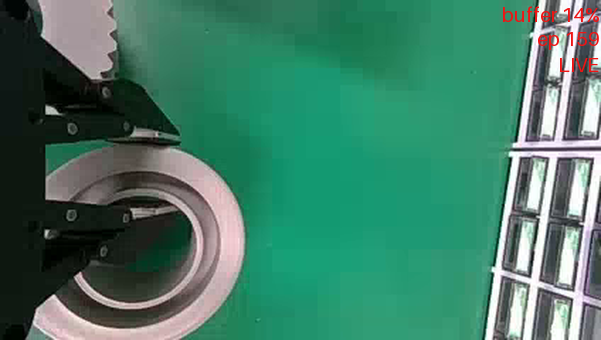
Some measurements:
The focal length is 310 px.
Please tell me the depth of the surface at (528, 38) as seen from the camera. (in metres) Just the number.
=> 0.428
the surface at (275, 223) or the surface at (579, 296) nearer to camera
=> surface at (275, 223)
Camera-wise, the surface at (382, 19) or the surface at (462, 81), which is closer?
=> surface at (382, 19)
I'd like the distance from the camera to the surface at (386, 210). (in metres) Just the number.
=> 0.312
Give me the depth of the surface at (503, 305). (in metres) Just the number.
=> 0.391
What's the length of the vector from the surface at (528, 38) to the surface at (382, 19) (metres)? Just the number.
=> 0.276
